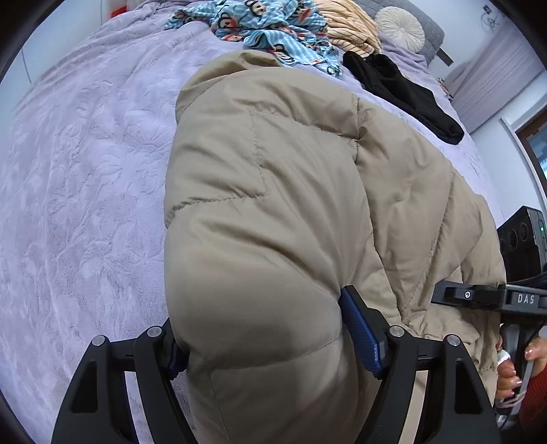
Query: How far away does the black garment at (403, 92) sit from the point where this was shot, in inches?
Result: 15.5
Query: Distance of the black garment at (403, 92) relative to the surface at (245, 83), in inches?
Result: 21.2
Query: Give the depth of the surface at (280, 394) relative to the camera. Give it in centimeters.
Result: 7.1
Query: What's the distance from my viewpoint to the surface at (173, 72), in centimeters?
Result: 24.9
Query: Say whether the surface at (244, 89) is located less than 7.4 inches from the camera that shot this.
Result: yes
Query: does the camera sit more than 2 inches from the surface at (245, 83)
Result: yes
